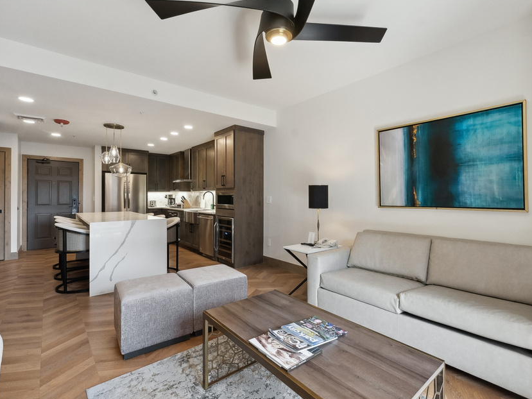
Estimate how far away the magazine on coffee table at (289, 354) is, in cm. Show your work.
Opposite edges: (249, 339), (312, 358)
True size: about 31.3 cm
Size in the image = sqrt((312 - 249)^2 + (358 - 339)^2) = 66 px
Focal length: about 280 px
Depth = focal length * true size / size in the image = 280 * 31.3 / 66 = 132.8 cm
